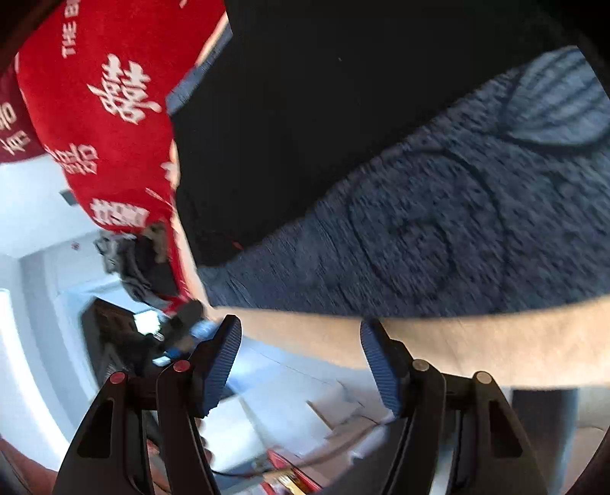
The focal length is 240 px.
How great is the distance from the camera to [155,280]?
3.738ft

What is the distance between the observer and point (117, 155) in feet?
1.641

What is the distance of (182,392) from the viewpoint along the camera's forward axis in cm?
5.4

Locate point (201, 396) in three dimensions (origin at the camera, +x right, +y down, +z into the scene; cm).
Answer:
(-3.0, 4.3, 5.8)

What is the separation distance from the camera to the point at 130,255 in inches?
44.76

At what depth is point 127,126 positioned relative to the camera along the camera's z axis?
0.405 meters

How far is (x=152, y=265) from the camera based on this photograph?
1.157m

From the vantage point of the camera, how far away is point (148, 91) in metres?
0.325

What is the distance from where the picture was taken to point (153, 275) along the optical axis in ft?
3.754

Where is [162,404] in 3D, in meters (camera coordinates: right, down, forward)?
(-0.037, 0.040, 0.046)

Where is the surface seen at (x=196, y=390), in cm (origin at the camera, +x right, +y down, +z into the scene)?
(-3.2, 4.1, 5.9)

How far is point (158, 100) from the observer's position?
1.195 ft
